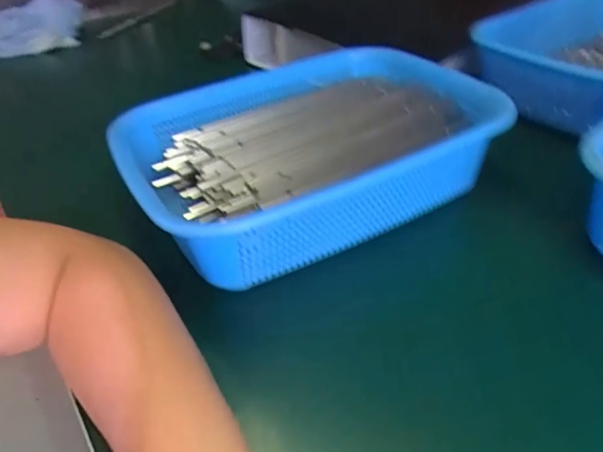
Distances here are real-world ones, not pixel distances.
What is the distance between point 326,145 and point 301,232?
10.6 cm

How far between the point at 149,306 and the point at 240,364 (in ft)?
0.406

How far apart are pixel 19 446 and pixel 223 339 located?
35.4 centimetres

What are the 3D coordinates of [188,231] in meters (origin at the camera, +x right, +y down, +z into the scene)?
(-0.064, 0.003, 0.268)

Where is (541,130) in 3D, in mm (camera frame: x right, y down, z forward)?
(203, -81, 401)

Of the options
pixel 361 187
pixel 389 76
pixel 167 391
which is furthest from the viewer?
pixel 389 76

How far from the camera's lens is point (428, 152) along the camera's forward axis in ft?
1.007

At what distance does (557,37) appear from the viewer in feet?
1.814

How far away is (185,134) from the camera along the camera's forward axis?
15.99 inches

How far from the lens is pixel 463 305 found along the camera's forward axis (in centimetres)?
38.2

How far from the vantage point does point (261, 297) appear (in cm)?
33.9

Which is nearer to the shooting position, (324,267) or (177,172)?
(324,267)

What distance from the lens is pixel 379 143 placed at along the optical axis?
1.261 ft

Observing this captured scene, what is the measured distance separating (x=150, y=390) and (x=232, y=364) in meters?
0.144

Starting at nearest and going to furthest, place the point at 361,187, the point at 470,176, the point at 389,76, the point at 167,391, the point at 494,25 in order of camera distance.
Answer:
the point at 167,391
the point at 361,187
the point at 470,176
the point at 389,76
the point at 494,25

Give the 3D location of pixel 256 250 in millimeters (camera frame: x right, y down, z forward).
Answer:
(-29, 15, 299)

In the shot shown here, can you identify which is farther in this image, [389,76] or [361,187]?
[389,76]

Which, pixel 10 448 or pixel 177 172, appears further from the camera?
pixel 10 448

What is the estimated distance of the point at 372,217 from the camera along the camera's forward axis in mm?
335

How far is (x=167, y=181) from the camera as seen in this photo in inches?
15.97

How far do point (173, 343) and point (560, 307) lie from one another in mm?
300

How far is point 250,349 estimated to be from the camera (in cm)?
35.3

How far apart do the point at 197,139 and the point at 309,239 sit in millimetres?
150
